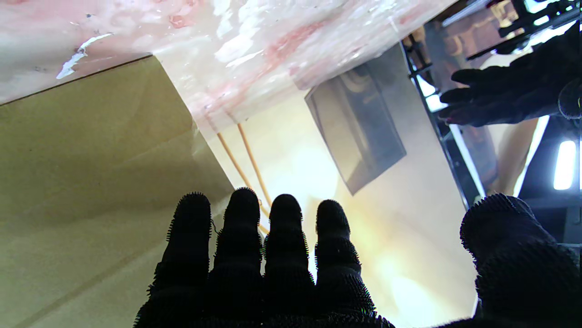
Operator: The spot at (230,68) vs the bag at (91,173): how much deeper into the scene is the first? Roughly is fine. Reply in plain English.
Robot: The spot at (230,68) sits deeper in the scene than the bag at (91,173), by 12 centimeters.
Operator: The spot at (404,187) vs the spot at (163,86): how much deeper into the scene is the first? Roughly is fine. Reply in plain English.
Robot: The spot at (404,187) sits deeper in the scene than the spot at (163,86), by 82 centimeters.
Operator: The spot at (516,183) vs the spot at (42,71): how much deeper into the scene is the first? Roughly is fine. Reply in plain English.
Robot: The spot at (516,183) sits deeper in the scene than the spot at (42,71), by 144 centimeters.
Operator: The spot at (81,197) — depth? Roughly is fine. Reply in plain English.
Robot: The distance from the camera to the spot at (81,197) is 14 centimeters.
